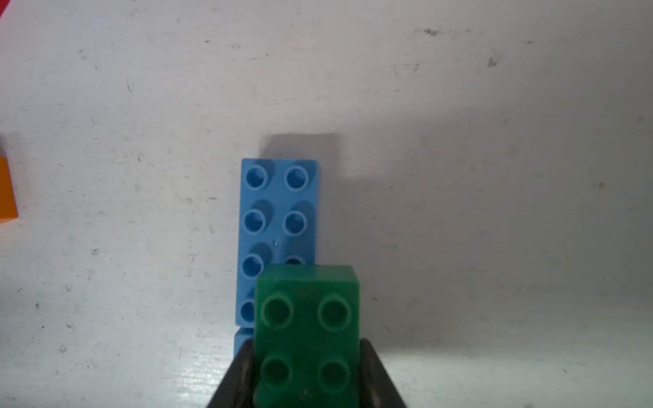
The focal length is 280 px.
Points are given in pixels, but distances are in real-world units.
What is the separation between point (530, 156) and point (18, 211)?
248 millimetres

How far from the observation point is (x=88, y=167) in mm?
132

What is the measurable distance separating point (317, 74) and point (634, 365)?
17.4 cm

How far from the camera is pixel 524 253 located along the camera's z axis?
0.415 feet

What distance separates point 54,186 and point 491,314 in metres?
0.215

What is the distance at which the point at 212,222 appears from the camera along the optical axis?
13.0cm

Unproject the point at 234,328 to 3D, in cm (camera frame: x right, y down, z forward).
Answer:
(-4.4, 5.4, 13.0)

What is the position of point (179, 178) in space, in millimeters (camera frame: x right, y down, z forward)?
(-71, -12, 130)

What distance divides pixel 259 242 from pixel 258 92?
0.219ft

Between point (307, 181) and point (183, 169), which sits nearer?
point (307, 181)

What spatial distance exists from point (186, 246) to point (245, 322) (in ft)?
0.158

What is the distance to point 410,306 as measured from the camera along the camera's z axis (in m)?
0.128

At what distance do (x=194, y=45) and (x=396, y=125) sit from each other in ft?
0.339

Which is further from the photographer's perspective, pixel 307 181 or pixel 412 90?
pixel 412 90

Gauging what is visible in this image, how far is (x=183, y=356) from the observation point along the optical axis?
0.430 feet

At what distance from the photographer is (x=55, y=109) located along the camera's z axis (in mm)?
132

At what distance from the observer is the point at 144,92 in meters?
0.131

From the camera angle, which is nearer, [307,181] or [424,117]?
[307,181]

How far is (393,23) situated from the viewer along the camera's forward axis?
12.8cm

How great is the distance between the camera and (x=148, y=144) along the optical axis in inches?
5.15

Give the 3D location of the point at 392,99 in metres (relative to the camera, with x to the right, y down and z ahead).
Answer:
(0.029, -0.044, 0.128)
